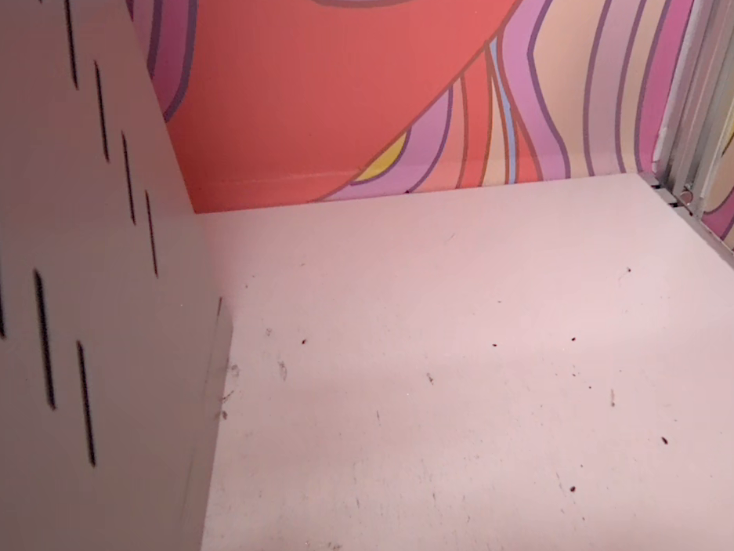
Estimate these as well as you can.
measured depth of the spot at pixel column 675, row 99:
41.7 cm
measured depth of the spot at pixel column 41, row 159:
15.2 cm
measured depth of the spot at pixel column 482, row 237:
35.4 cm
